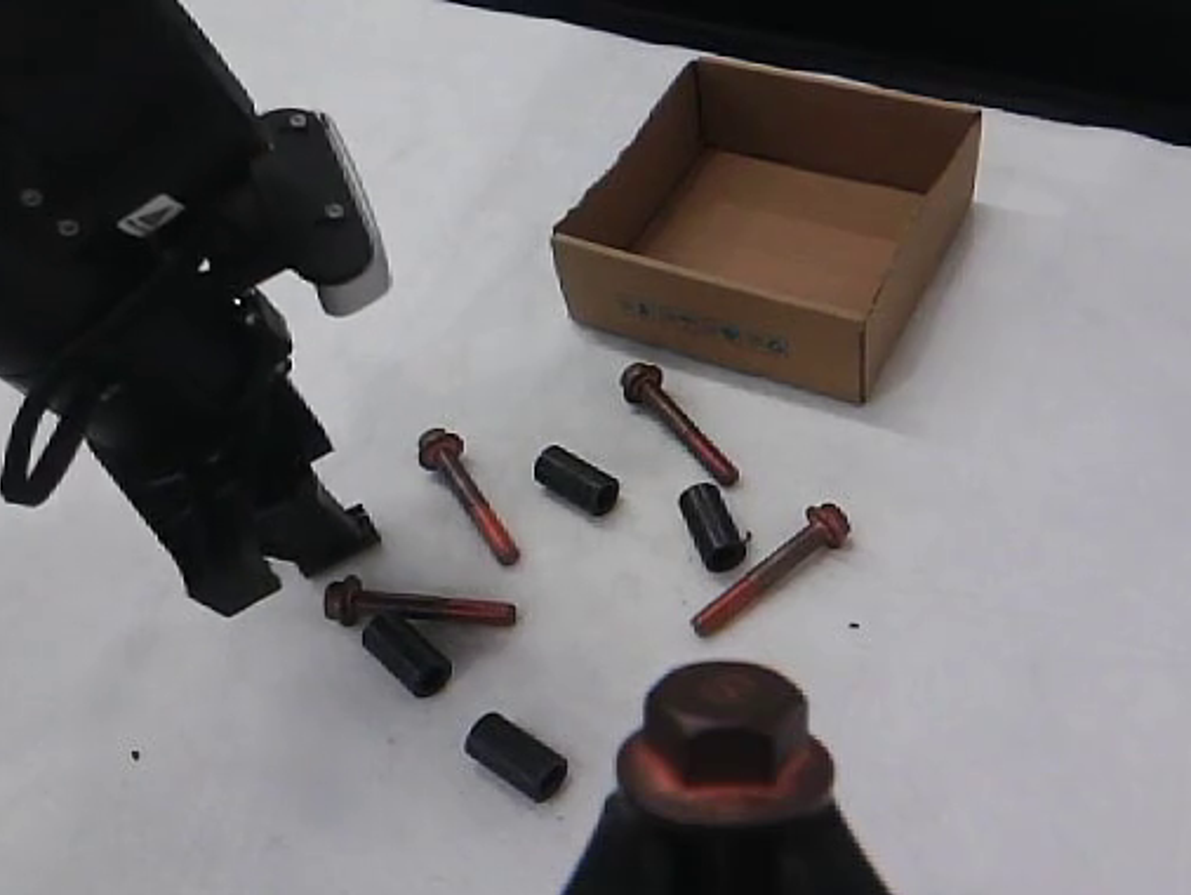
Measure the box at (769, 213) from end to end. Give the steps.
True span ~ 15.5 cm
Edges: (611, 168), (937, 262)
Span in the image = sqrt((937 - 611)**2 + (262 - 168)**2) = 339 px
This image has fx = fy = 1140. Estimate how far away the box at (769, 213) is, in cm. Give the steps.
Distance from the camera = focal length * true span / span in the image = 1140 * 15.5 / 339 = 52.1 cm
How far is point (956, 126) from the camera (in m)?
0.53
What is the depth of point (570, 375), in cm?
51.7
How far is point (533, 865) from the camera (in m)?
0.39
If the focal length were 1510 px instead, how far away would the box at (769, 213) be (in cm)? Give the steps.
Distance from the camera = focal length * true span / span in the image = 1510 * 15.5 / 339 = 69.0 cm
